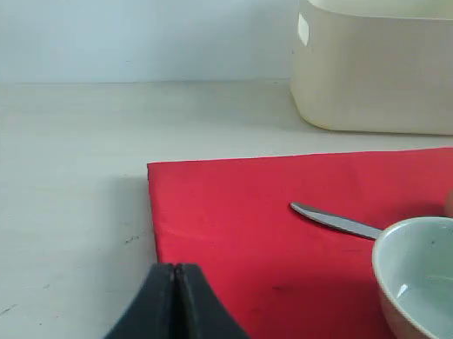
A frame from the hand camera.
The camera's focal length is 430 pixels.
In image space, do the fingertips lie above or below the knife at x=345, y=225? below
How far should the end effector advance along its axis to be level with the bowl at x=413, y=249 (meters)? about 0.166 meters
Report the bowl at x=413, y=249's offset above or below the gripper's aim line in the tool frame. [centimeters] down: 8.0 centimeters
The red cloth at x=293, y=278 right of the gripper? yes
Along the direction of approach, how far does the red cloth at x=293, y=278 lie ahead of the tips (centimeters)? about 17.5 centimeters
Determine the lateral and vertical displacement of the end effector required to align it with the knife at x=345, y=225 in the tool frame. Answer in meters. right: 0.143 meters and down: 0.090 meters
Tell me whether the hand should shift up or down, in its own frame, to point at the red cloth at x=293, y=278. down
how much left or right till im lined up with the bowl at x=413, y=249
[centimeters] right: 16.7 centimeters
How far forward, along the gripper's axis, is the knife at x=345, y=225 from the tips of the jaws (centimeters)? about 22.4 centimeters
